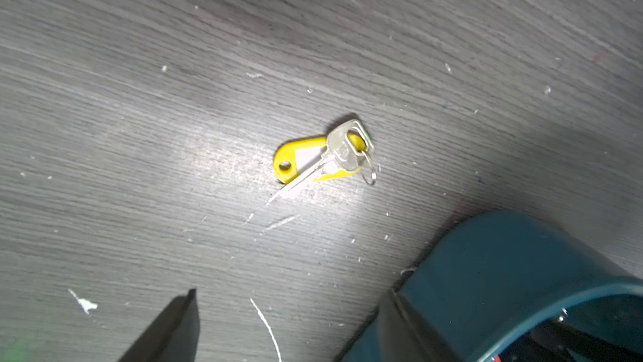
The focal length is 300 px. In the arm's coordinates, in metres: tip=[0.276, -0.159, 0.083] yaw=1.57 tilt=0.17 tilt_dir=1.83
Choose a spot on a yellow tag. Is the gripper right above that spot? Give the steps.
Yellow tag: pixel (297, 154)
Where the gripper would land: (258, 187)
Offset right in the image ≈ 0.020 m
Offset up in the image ≈ 0.019 m
Image right, in the arm's axes = (cos(yaw), sin(yaw)) = (cos(1.57), sin(1.57)) = (0.001, 1.000)
Image up, in the arm's axes = (-sin(yaw), cos(yaw)) = (-1.000, 0.001)
Move = offset right × image right + offset up × image up = 0.020 × (0.001, 1.000) + 0.019 × (-1.000, 0.001) = (-0.019, 0.020) m
New position = tip + move = (0.276, -0.159) + (-0.019, 0.020) = (0.257, -0.139) m
Length of the move = √((-0.019)² + 0.020²) = 0.028 m
Lined up (within 0.02 m)? 0.028 ≥ 0.02, so no
